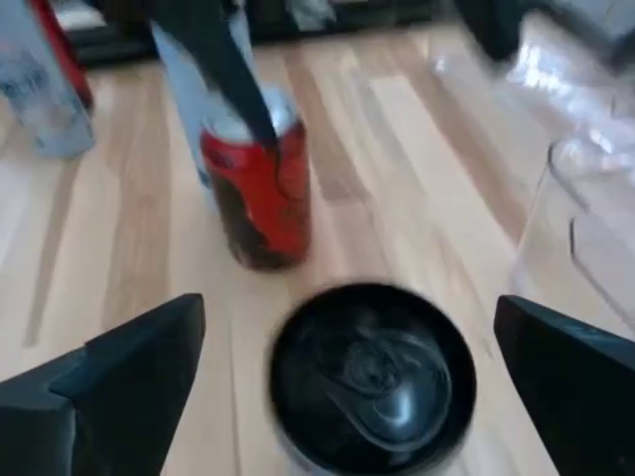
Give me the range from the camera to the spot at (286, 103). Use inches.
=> about 10.0 inches
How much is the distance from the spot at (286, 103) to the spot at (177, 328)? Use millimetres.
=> about 193 millimetres
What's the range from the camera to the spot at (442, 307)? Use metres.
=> about 0.301 metres
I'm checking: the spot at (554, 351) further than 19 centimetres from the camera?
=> no
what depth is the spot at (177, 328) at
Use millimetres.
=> about 88 millimetres
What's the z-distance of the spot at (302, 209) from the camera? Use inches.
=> about 11.2 inches
